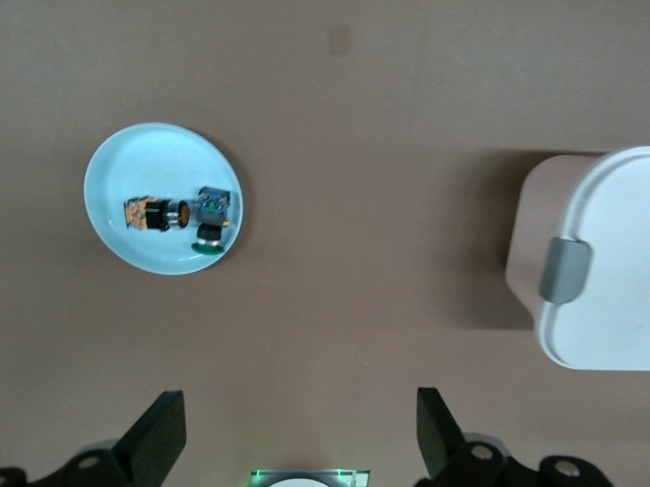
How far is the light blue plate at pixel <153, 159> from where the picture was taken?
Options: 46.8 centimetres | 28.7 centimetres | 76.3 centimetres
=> 46.8 centimetres
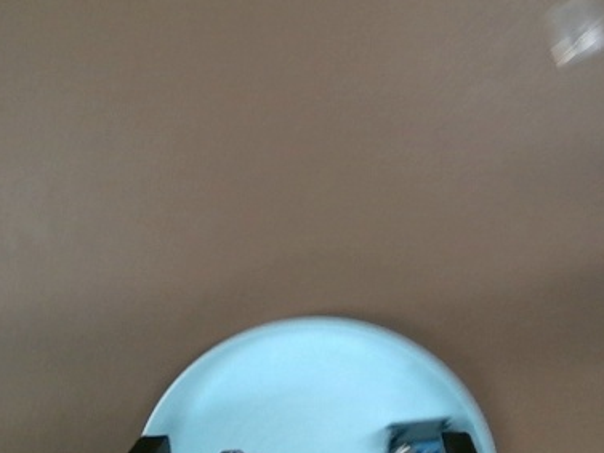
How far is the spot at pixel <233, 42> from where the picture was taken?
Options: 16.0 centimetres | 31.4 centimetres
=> 31.4 centimetres
